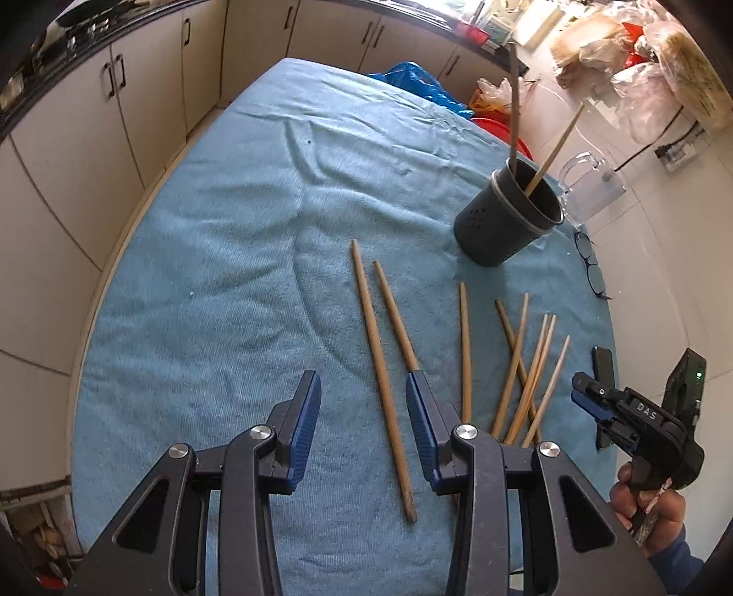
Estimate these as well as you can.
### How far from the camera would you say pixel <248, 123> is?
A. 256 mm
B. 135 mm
A

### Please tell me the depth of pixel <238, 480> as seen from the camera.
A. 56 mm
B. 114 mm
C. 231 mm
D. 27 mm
A

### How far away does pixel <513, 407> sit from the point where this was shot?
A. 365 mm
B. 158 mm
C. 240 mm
C

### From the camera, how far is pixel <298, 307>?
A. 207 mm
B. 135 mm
A

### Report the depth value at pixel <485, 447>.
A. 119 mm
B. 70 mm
B

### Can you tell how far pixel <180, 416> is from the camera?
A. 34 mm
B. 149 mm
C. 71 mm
B

